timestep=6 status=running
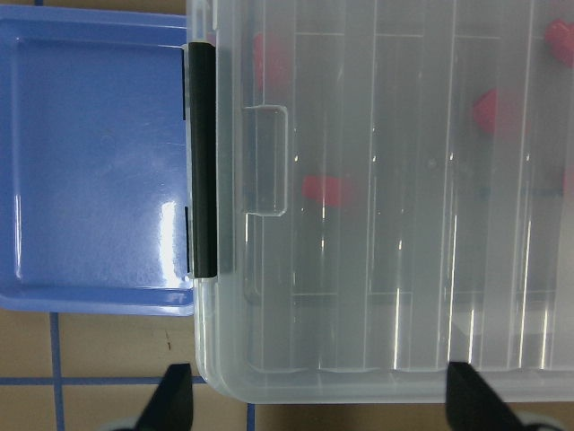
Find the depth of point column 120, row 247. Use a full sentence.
In camera coordinates, point column 120, row 247 has a depth of 49.2 centimetres.
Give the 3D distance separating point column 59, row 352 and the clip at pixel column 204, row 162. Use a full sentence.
Measured point to point, point column 59, row 352 and the clip at pixel column 204, row 162 are 35.6 centimetres apart.
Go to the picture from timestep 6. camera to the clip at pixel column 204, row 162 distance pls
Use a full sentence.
The distance between the lens and the clip at pixel column 204, row 162 is 31.3 centimetres.
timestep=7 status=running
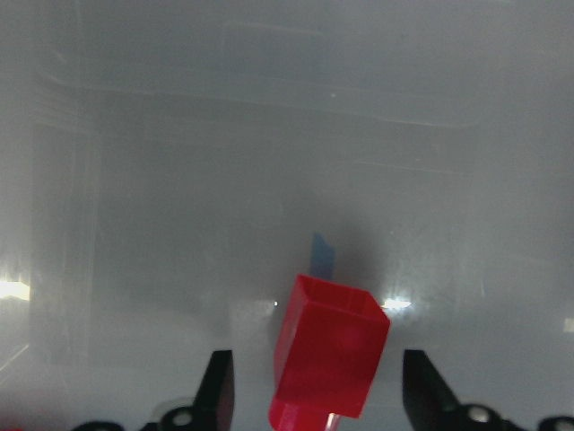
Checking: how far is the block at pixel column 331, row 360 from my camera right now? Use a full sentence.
The block at pixel column 331, row 360 has a depth from the camera of 14.3 centimetres.
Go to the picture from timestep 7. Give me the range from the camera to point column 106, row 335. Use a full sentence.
From the lens, point column 106, row 335 is about 16.9 centimetres away.
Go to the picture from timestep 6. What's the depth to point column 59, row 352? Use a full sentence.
Along the camera's viewing axis, point column 59, row 352 is 50.4 centimetres out.
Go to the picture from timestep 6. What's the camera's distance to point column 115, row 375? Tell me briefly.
Point column 115, row 375 sits 51.1 centimetres from the camera.
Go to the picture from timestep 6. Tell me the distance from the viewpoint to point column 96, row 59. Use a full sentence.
The distance between the lens and point column 96, row 59 is 46.5 centimetres.
